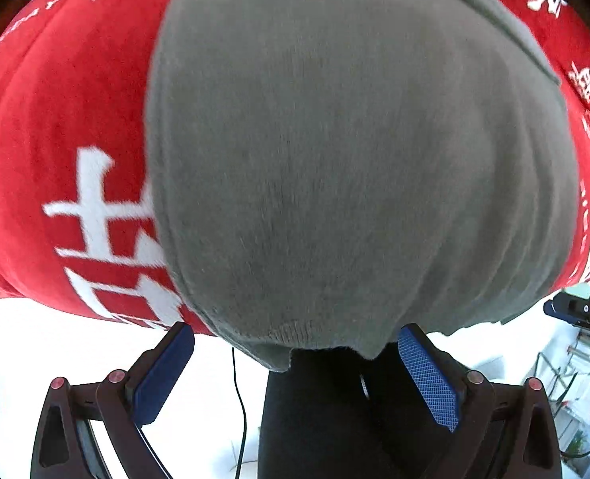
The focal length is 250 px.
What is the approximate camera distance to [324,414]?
0.742ft

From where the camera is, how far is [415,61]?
0.195 feet

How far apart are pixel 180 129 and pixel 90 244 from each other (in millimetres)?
79

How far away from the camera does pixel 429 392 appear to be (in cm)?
7.1

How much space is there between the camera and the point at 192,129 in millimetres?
68

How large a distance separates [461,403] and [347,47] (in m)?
0.12

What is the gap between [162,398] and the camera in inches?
2.74

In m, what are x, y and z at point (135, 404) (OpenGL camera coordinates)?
(-0.051, -0.052, -0.052)

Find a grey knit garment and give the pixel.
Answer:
[353,173]

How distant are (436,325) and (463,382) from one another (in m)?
0.09

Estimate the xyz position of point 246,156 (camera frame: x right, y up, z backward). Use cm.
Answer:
(-1.5, 2.7, -7.4)

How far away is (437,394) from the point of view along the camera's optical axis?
6.5 cm

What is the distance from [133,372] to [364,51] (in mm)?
132

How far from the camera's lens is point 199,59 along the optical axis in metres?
0.06

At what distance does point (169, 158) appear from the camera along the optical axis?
0.07m

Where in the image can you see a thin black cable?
[245, 423]
